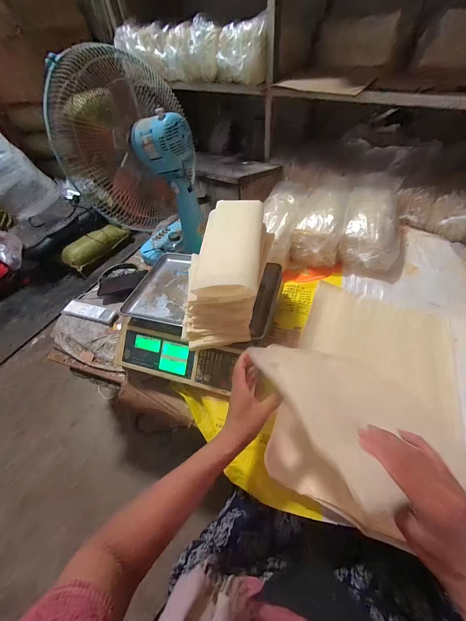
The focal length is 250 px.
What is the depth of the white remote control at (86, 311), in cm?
74.0
